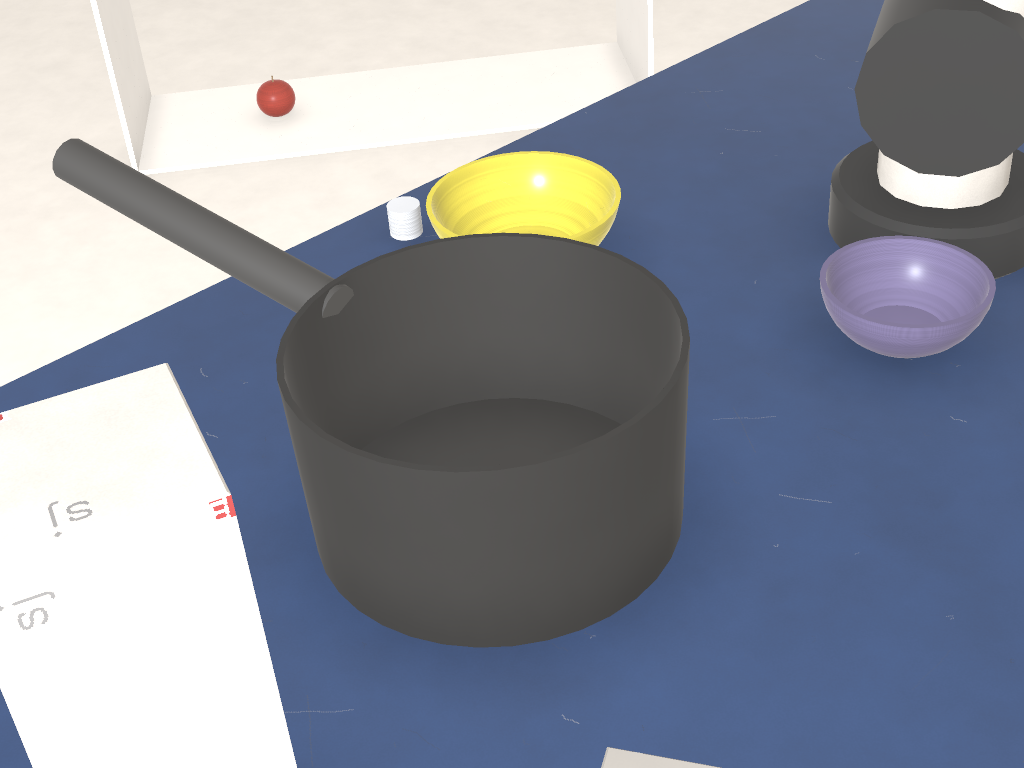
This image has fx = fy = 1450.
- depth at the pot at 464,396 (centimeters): 71
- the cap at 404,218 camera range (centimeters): 84
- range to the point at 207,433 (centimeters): 71
